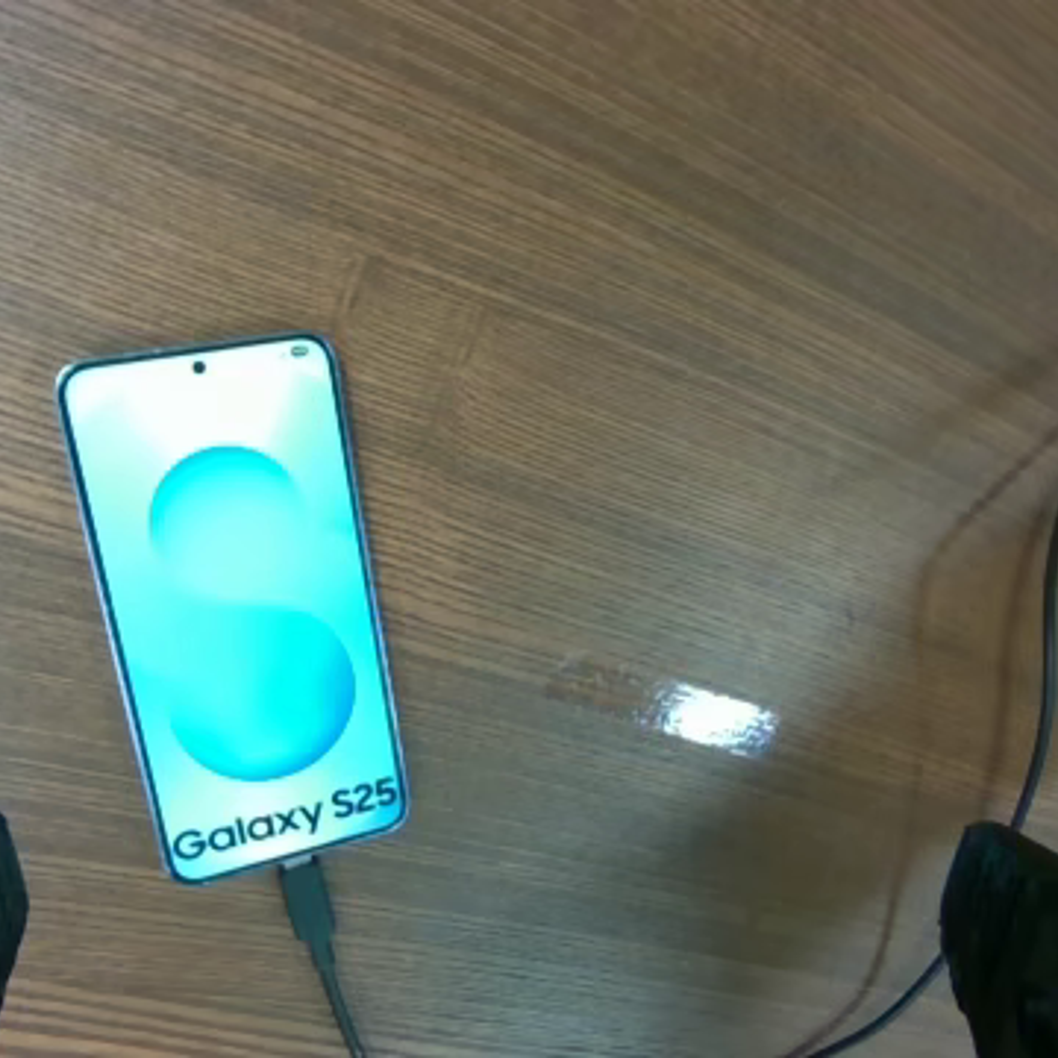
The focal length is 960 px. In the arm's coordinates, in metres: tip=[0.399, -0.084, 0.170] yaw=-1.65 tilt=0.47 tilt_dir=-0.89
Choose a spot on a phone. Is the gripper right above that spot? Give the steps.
Phone: pixel (210, 424)
Going straight down, the gripper lands at: (274, 567)
Error right in the picture ≈ -0.016 m
Error up in the picture ≈ 0.039 m
Picture right, in the arm's axes = (cos(yaw), sin(yaw)) = (cos(-1.65), sin(-1.65)) = (-0.079, -0.997)
Picture up, in the arm's axes = (-sin(yaw), cos(yaw)) = (0.997, -0.079)
Move = error right × picture right + error up × picture up = -0.016 × (-0.079, -0.997) + 0.039 × (0.997, -0.079) = (0.040, 0.013) m
New position = tip + move = (0.399, -0.084) + (0.040, 0.013) = (0.439, -0.071) m
Length of the move = √(0.040² + 0.013²) = 0.042 m
Lined up (within 0.02 m)? 0.042 ≥ 0.02, so no
